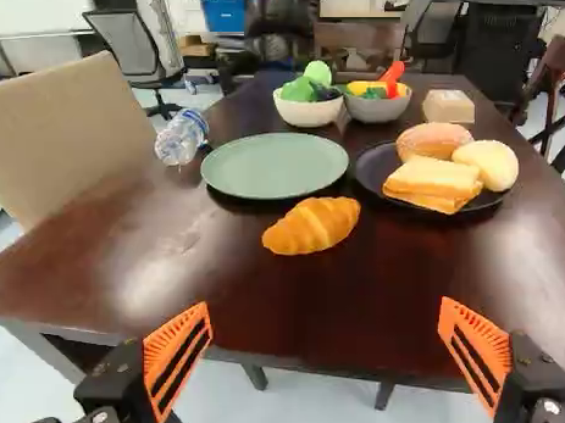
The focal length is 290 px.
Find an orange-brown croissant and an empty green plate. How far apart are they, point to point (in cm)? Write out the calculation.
Orange-brown croissant: at (311, 227), depth ≈ 34.3 cm
Empty green plate: at (275, 165), depth ≈ 53.2 cm
Offset in the image plane ≈ 14.8 cm
Depth offset = 53.2 - 34.3 = 18.9 cm
Total distance = √(offset in the image plane² + depth offset²) = √(14.8² + 18.9²) = 24.0 cm
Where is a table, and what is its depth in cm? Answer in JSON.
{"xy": [147, 261], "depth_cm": 34.5}
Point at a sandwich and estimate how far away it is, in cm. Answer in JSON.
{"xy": [430, 184], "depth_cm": 38.8}
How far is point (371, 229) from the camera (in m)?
0.393
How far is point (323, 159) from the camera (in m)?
0.547
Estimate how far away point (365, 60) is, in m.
1.121
